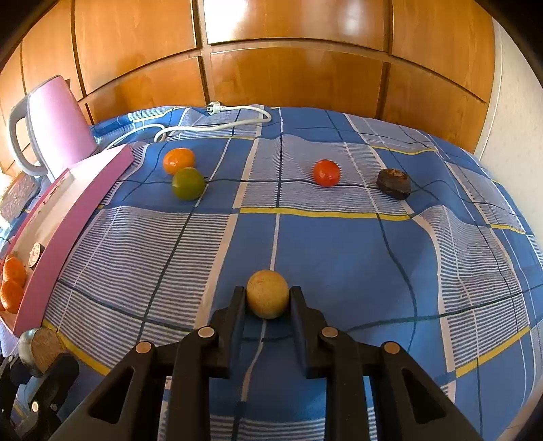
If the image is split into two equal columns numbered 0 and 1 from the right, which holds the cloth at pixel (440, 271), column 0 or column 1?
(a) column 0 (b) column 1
a
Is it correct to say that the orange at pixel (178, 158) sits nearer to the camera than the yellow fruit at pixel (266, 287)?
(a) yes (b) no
b
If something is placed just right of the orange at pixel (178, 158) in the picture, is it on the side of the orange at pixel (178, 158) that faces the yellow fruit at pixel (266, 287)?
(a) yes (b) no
a
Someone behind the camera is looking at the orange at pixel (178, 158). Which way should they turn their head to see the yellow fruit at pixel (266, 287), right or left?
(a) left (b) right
b
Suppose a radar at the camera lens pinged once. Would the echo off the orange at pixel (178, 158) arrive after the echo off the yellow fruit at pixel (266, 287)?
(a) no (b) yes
b
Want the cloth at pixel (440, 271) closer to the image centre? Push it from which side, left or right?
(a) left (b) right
b
